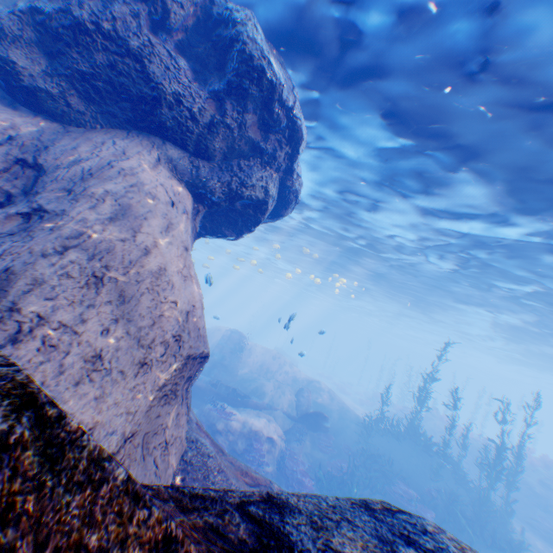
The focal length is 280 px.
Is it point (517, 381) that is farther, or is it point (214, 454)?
point (517, 381)

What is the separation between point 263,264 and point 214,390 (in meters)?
27.3

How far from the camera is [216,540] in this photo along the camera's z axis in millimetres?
1373

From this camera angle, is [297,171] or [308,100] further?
[308,100]

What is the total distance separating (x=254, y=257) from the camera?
39.1 meters

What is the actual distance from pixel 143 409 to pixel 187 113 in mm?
5523

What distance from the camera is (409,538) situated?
1.74 m

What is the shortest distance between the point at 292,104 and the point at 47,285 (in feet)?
19.7

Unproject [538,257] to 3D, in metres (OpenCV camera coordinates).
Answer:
(11.34, -0.84, 11.95)

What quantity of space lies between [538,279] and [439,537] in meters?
17.1

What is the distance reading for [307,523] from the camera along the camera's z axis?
5.52 feet

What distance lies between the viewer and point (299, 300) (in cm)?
7900

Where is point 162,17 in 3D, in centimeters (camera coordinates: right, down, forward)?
(-219, -496, 530)

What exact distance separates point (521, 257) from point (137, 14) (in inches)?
629

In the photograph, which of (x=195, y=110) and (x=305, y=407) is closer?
(x=195, y=110)

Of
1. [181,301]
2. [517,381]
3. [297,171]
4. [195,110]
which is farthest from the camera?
[517,381]

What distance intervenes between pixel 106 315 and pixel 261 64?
5507mm

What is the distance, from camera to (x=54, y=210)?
4266mm

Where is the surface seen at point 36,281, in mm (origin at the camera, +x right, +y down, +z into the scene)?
(-3033, 60, 3498)

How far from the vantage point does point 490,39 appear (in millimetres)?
5402

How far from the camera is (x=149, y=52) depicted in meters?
5.12

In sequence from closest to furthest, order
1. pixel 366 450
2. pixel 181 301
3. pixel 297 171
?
1. pixel 181 301
2. pixel 297 171
3. pixel 366 450

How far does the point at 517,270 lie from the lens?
13.8 metres
